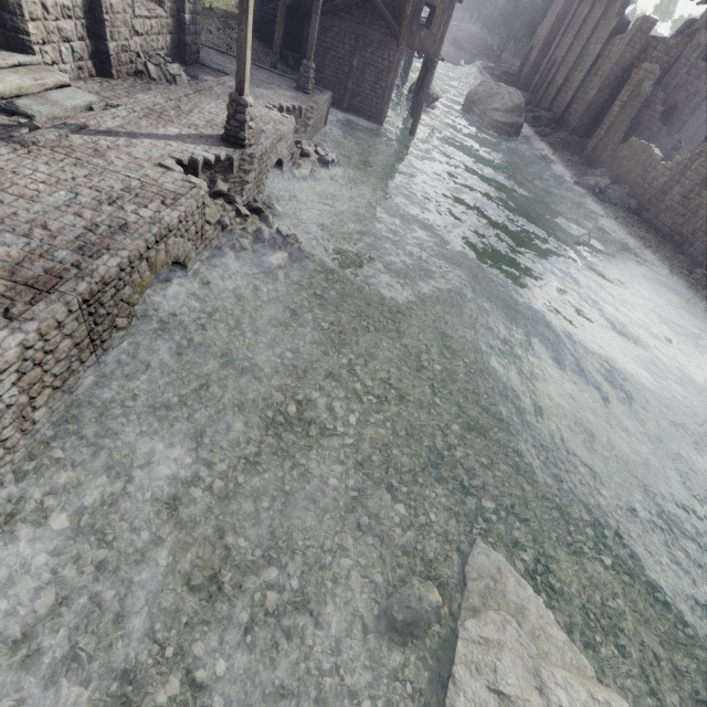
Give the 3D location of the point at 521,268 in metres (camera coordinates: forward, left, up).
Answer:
(16.28, -7.76, 3.89)

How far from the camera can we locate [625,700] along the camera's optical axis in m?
5.18

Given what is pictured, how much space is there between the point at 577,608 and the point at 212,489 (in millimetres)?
6895

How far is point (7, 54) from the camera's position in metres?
8.95

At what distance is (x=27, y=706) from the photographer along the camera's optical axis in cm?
375

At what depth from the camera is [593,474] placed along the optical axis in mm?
8891

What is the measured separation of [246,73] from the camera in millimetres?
9914

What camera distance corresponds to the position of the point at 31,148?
766cm

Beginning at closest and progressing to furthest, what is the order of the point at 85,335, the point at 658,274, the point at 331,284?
the point at 85,335
the point at 331,284
the point at 658,274

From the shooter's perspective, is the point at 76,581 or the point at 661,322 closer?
the point at 76,581

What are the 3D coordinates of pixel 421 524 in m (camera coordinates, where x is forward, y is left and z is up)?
(6.62, -1.27, -3.20)

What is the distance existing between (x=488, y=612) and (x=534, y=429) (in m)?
5.06

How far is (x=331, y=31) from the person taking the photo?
68.3 feet

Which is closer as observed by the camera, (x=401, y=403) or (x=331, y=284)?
(x=401, y=403)

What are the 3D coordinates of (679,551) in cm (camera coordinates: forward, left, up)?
(802, -741, -450)

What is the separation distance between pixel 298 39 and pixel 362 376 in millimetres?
30903

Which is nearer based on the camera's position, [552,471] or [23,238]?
[23,238]

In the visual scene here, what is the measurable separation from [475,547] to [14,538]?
7.01 m

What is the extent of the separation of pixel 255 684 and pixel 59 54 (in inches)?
615

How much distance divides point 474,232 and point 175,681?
18.5m

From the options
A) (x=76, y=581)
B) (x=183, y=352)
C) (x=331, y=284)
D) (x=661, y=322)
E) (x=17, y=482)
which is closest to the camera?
(x=76, y=581)

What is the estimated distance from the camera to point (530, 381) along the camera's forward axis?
1071cm

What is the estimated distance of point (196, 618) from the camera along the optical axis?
4.68 meters
